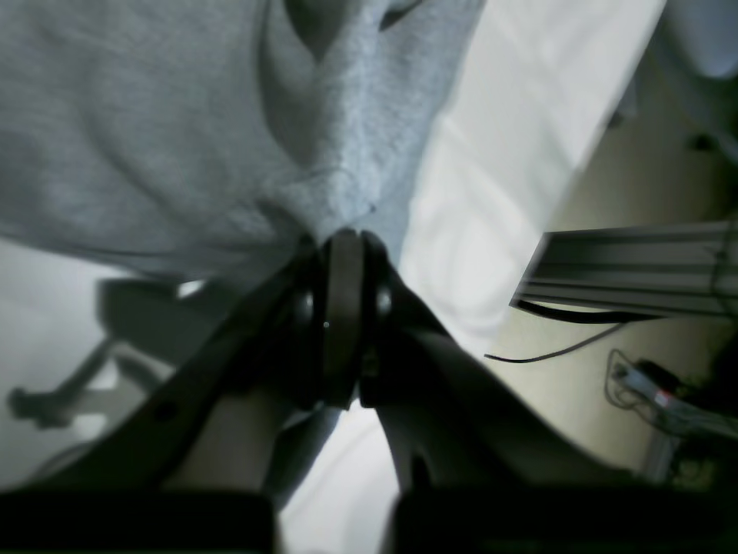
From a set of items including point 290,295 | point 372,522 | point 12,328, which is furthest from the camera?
point 372,522

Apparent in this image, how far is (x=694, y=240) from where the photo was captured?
35.0 centimetres

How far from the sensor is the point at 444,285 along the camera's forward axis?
1.149ft

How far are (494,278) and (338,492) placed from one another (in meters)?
0.220

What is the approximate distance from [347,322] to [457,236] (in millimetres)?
268

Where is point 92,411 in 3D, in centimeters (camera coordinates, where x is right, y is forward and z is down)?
(-16.1, 22.7, 7.8)

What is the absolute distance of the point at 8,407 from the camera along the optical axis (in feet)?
0.689

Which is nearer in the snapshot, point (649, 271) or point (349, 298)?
point (349, 298)

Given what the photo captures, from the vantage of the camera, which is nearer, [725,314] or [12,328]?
[12,328]

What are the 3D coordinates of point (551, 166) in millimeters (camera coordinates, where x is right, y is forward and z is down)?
(166, 401, -102)

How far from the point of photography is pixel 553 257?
440 mm

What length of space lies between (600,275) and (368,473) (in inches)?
10.61

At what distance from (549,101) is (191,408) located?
41.9 centimetres

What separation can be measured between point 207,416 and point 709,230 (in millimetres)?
409

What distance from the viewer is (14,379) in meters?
0.211

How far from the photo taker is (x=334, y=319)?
3.85 inches

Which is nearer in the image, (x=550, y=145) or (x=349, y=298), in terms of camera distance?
(x=349, y=298)

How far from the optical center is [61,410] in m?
0.221

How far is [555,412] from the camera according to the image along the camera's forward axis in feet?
5.833

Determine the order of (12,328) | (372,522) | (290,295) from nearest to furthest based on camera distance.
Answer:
(290,295) < (12,328) < (372,522)

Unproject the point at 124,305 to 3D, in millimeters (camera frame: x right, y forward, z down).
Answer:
(-134, 216, 15)

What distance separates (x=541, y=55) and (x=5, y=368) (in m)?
0.459

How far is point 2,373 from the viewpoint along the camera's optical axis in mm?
208
